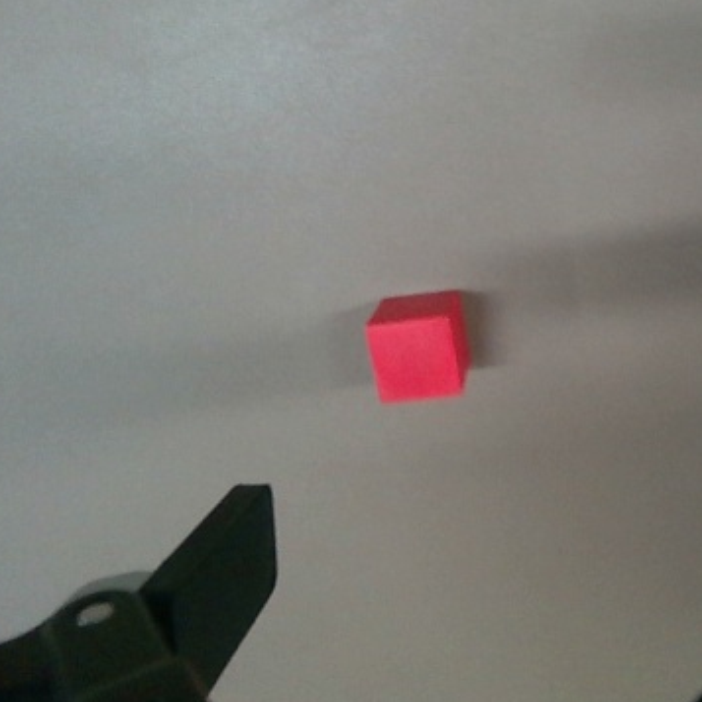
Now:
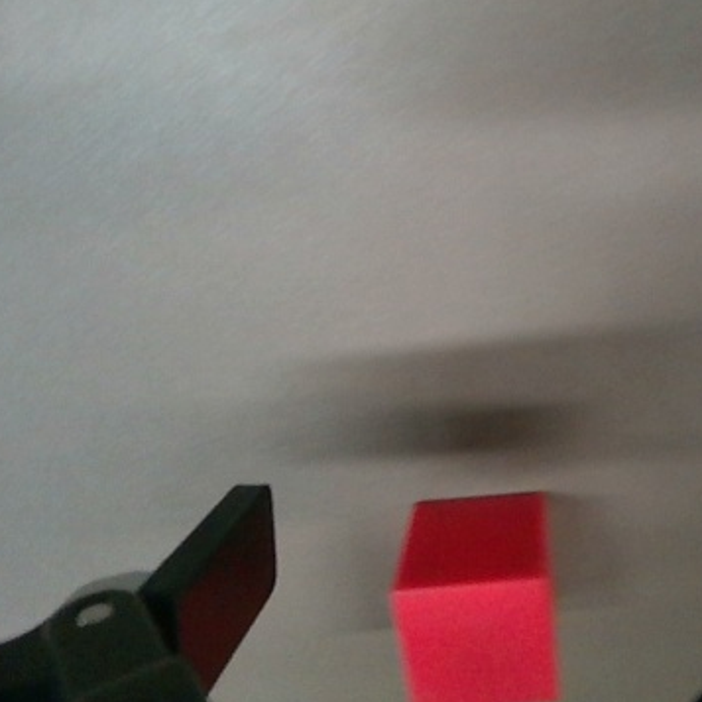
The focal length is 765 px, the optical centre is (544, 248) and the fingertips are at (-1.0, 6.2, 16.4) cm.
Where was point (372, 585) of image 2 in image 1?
[352, 350]
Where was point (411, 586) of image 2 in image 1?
[378, 323]
